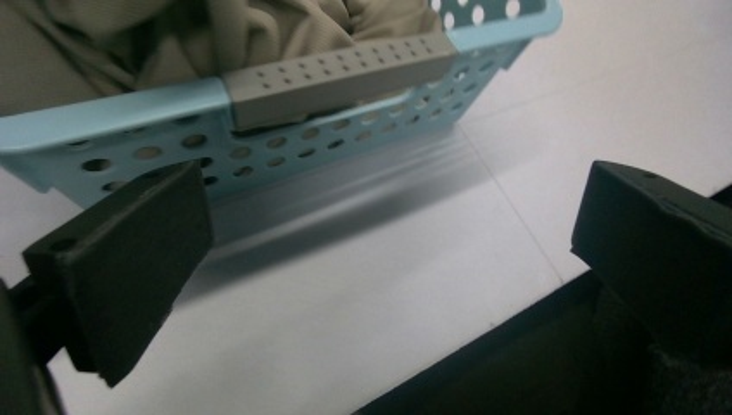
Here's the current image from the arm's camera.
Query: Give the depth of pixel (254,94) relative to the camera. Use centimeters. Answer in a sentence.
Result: Its depth is about 10 cm.
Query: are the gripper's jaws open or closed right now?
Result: open, spread wide apart
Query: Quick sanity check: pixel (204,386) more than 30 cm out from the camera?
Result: no
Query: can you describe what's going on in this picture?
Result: a light blue basket with round holes and a grey-brown handle sits on a pale surface, with some crumpled beige-brown fabric in it. two dark gripper jaws stick in from the left and right sides. the bottom right corner is very dark, and the basket casts a soft shadow.
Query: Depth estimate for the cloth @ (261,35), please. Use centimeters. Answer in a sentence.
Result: I'd say 11 cm.
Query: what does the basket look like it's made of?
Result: plastic
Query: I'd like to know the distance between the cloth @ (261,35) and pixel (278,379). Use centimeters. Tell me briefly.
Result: Estimated: 12 cm.
